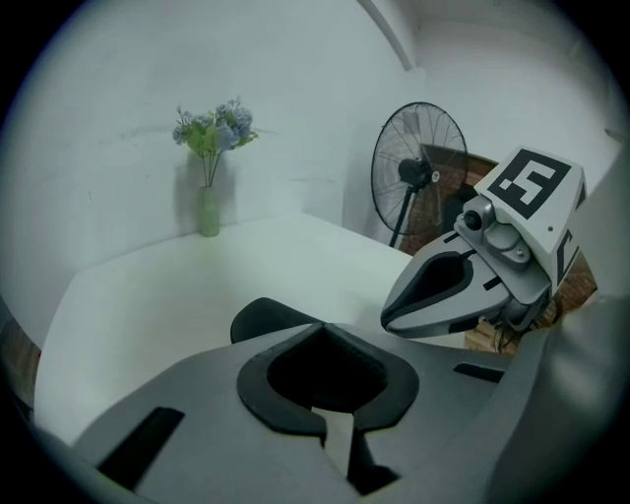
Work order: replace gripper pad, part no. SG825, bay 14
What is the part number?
The part number is SG825.

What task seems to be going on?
Two grippers are held near a mostly bare white table, perhaps about to start a handling task, but the exact task isn't clear.

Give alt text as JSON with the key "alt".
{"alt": "Two grey grippers by a white table with a vase of flowers, and a fan behind"}

Which is closer: the spot at pixel x=313, y=171, the spot at x=261, y=318?
The spot at x=261, y=318 is closest.

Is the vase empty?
No, it holds flowers.

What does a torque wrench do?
It tightens a bolt or nut to a set torque.

I want to know how far the spot at x=261, y=318 is from the spot at pixel x=265, y=309.
Somewhere around 1.0 cm.

How much distance separates the camera from the spot at pixel x=239, y=268?
Its depth is about 25.5 cm.

Please tell me the depth of the spot at pixel x=302, y=263 as seen from the camera.
29.6 cm, roughly.

